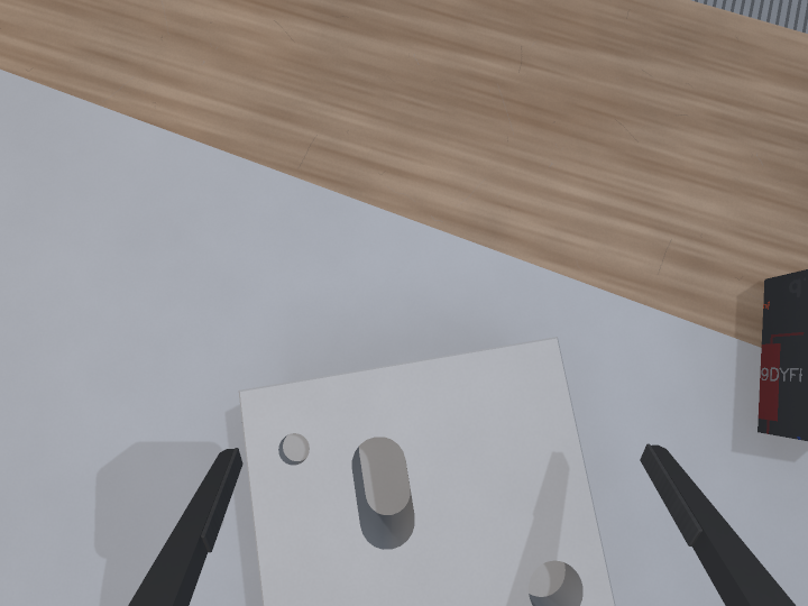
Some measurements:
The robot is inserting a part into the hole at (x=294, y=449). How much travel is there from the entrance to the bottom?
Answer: about 0.2 in
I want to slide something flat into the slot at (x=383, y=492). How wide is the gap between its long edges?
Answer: about 0.6 in
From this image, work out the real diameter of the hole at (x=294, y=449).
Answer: about 0.3 in
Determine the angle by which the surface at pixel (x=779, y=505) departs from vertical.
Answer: about 90°
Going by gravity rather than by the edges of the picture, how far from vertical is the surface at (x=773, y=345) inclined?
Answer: about 0°
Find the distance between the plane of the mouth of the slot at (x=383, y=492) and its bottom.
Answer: about 1.1 in
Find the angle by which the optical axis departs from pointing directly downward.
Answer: about 8°
